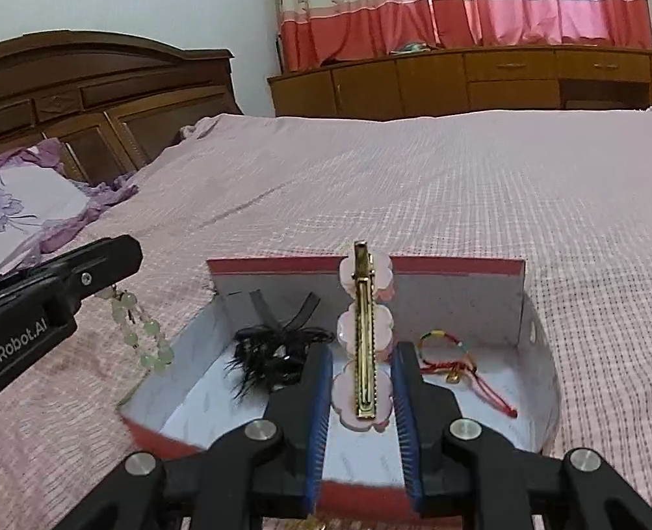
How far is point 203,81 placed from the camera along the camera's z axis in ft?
5.198

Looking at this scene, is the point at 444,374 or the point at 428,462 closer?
the point at 428,462

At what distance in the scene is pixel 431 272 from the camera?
0.277 m

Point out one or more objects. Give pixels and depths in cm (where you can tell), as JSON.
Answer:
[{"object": "dark headboard", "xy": [65, 95], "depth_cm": 94.9}, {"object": "red string bracelet", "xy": [454, 360]}, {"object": "pink hair clip", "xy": [364, 328], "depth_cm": 12.1}, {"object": "black hairpiece", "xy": [270, 353], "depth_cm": 29.4}]

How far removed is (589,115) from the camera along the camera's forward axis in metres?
0.888

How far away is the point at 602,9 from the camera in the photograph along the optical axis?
157.5 cm

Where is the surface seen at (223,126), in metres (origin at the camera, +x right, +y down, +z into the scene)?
(-0.353, -0.462, 1.268)

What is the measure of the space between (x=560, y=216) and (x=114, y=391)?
1.726ft

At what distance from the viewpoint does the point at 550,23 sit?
69.74 inches

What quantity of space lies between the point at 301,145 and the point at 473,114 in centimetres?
49.7

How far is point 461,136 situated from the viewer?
33.94 inches

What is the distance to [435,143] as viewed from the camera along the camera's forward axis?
85.7 centimetres

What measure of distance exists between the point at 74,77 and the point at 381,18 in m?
1.771

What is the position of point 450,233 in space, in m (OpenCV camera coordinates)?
(0.146, -0.037, 0.455)

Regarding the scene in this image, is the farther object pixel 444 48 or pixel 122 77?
pixel 444 48

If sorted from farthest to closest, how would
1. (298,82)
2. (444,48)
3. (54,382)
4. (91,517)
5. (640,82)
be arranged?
(298,82)
(444,48)
(640,82)
(54,382)
(91,517)

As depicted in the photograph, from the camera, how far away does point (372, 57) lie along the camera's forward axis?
84.18 inches

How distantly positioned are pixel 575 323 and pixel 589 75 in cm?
202.2
